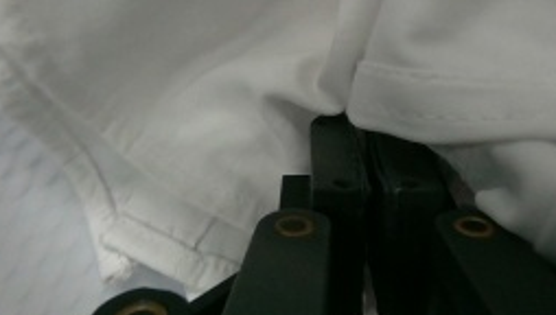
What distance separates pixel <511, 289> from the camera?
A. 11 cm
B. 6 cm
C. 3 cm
B. 6 cm
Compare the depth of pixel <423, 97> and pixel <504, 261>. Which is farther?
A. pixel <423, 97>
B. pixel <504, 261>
A. pixel <423, 97>
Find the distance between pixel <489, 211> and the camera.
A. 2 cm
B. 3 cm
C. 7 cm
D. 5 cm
C. 7 cm
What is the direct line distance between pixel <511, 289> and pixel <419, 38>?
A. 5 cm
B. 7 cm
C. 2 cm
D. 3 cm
A. 5 cm
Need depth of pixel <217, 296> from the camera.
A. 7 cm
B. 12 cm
A. 7 cm
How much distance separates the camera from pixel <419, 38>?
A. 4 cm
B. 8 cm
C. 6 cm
B. 8 cm
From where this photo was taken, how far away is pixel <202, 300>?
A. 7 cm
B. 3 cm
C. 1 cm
A. 7 cm
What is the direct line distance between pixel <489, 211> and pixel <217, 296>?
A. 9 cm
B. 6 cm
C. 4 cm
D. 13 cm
C. 4 cm
